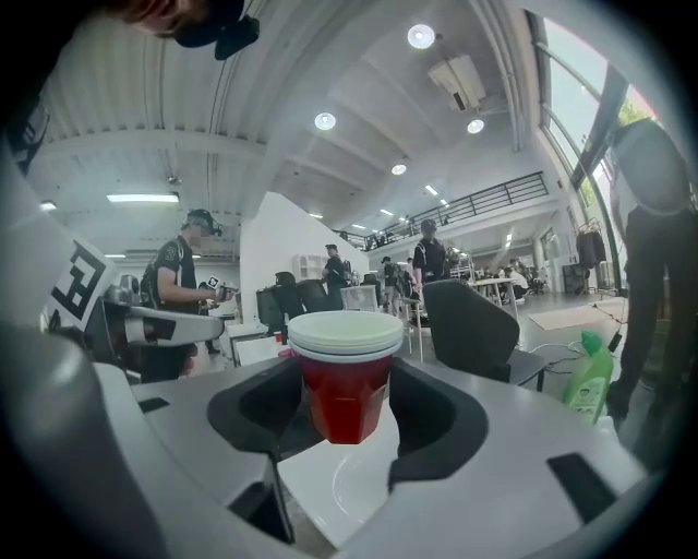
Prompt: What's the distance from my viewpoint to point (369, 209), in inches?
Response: Roughly 278 inches from the viewpoint.

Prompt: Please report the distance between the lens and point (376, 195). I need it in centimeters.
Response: 671 centimeters or so.

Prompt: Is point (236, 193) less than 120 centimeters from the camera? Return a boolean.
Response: False

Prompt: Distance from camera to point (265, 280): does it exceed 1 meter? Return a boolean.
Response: True

